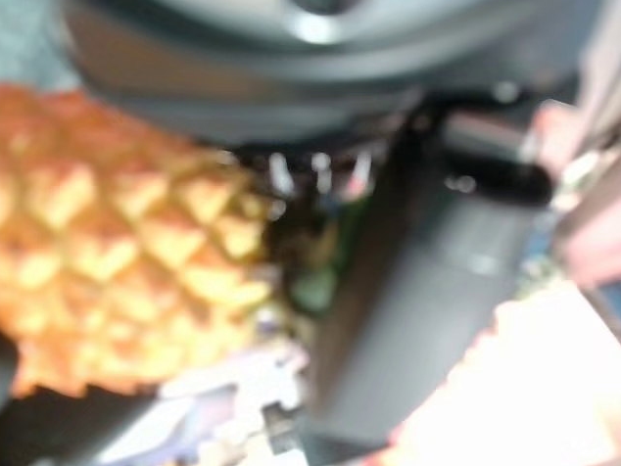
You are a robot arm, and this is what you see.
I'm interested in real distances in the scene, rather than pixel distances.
The straight-line distance between the point at (336,331) and the point at (263,316) is four centimetres.
The point at (336,331) appears at a camera distance of seven centimetres.
From the viewpoint of this photo, the point at (213,272) is ten centimetres away.
When the point at (9,361) and the point at (304,127) are compared by distance to the camera, the closer is the point at (304,127).
The Euclidean distance from the point at (9,361) to the point at (167,290) measures five centimetres.
